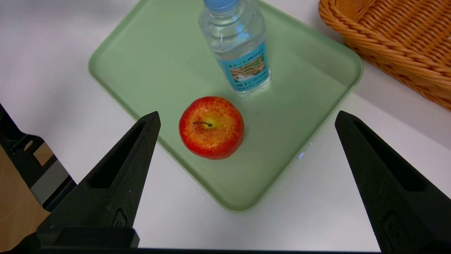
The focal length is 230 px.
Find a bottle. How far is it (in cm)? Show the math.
Position in the image: (232, 25)
Endpoints: (213, 53), (265, 32)
Size in pixels = sqrt((265 - 213)**2 + (53 - 32)**2) = 56 px
True size ~ 5.4 cm
Depth = focal length * true size / size in pixels = 230 * 5.4 / 56 = 22.2 cm
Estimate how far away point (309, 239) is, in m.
0.271
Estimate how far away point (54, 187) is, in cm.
49.6
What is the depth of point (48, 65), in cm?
44.1
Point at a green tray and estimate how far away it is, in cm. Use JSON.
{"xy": [154, 66], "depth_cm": 38.1}
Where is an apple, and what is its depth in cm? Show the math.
Position in the image: (212, 122)
Endpoints: (189, 105), (234, 151)
Size in pixels = sqrt((234 - 189)**2 + (151 - 105)**2) = 64 px
True size ~ 7.5 cm
Depth = focal length * true size / size in pixels = 230 * 7.5 / 64 = 27.0 cm
